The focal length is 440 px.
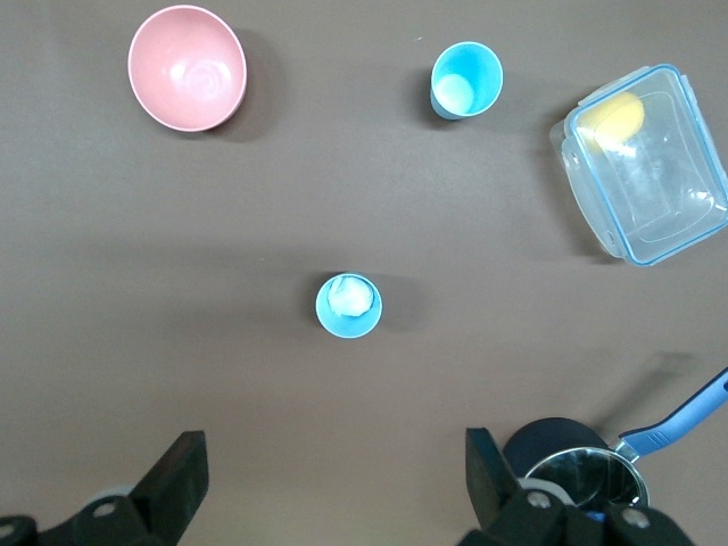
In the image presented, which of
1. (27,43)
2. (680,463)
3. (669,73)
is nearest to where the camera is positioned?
(669,73)

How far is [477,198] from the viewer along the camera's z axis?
1.842ft

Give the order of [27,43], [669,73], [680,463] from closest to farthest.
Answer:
[669,73]
[27,43]
[680,463]

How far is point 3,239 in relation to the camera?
58.0 cm

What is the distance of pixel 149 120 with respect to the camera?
1.805 ft

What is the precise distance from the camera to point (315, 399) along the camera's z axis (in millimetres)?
615

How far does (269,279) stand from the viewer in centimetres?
58.5

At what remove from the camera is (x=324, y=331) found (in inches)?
23.52

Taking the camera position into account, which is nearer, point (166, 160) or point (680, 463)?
point (166, 160)

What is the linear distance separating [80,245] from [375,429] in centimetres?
47.3

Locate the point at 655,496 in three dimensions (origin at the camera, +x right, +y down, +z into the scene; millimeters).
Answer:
(418, 321, 630)

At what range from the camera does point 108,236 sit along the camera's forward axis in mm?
578

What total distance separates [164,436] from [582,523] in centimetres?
65.2

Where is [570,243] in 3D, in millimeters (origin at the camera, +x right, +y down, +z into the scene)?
(264, -40, 570)

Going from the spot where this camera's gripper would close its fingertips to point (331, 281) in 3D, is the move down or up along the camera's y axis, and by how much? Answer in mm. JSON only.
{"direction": "up", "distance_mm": 51}

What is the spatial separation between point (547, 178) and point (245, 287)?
0.417 meters

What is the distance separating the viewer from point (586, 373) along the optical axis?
1.974ft

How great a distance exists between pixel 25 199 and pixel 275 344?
14.85 inches

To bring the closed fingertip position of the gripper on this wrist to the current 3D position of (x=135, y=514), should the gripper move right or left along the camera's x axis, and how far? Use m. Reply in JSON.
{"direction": "left", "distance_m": 0.044}

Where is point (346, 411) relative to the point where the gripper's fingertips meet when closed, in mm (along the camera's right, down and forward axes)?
(-18, 132, 454)

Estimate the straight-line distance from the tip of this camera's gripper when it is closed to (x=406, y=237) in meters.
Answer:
0.427

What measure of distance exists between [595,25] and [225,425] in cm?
70.8

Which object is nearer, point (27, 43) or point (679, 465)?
point (27, 43)

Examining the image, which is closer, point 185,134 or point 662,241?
point 662,241

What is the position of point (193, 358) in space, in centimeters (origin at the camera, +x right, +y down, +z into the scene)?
(-23.9, 11.6, 60.7)

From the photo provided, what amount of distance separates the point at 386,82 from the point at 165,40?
26.2cm

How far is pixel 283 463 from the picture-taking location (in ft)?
2.080
